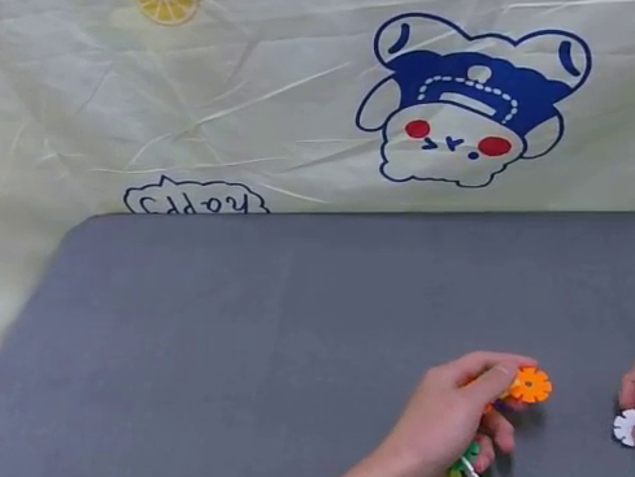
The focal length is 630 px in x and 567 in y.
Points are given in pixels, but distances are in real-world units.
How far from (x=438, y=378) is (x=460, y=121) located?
0.27 metres

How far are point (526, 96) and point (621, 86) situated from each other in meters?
0.07

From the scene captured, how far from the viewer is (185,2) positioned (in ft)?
1.77

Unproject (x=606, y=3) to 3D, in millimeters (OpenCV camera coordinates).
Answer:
(217, -195, 476)

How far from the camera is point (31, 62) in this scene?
0.61 m

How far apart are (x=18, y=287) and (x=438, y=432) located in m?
0.52

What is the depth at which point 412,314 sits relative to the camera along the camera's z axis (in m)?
0.61

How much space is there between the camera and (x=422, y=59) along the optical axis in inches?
21.83

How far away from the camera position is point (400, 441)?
0.41 m

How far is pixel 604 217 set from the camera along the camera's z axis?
2.186ft

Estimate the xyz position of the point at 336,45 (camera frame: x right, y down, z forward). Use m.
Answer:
(0.017, -0.186, 0.557)

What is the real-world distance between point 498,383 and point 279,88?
0.35 meters

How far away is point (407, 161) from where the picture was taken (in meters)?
0.64

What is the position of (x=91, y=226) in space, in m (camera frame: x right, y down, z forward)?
(-0.277, -0.016, 0.786)

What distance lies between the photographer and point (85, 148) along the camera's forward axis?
705 mm

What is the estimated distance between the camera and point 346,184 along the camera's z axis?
0.69 m

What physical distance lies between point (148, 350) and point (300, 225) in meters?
0.23

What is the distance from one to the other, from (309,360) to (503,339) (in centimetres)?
18.0
